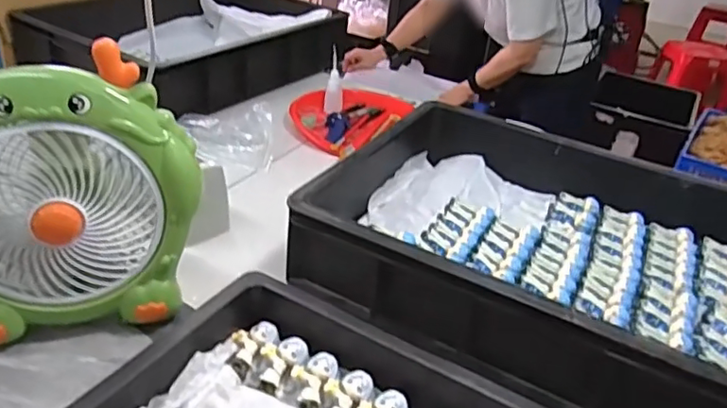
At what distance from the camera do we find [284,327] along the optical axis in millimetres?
557

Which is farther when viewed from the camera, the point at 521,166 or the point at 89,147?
the point at 521,166

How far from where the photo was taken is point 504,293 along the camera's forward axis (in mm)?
550

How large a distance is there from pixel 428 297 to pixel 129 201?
309mm

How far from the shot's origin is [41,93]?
487 millimetres

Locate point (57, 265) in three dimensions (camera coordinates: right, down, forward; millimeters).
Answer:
(-298, 60, 566)

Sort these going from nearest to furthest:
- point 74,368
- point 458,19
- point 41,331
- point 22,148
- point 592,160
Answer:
point 22,148, point 74,368, point 41,331, point 592,160, point 458,19

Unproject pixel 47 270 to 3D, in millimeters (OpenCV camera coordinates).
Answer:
(-307, 65, 565)

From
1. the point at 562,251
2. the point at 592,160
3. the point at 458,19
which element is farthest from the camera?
the point at 458,19

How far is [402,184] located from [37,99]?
0.506 metres

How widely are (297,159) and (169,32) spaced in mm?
735

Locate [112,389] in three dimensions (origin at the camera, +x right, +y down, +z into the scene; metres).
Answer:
(-0.190, 0.140, 0.439)

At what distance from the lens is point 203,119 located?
99.9cm

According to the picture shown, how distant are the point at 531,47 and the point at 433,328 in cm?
104.8

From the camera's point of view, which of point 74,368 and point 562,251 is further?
point 562,251

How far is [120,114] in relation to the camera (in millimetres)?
524

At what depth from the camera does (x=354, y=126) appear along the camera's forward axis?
1.083 meters

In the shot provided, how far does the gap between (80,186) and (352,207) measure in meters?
0.342

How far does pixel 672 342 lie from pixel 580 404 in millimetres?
132

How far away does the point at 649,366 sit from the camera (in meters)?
0.508

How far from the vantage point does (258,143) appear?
100.2 centimetres

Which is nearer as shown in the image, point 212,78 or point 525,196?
point 525,196

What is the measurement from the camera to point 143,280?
589 mm
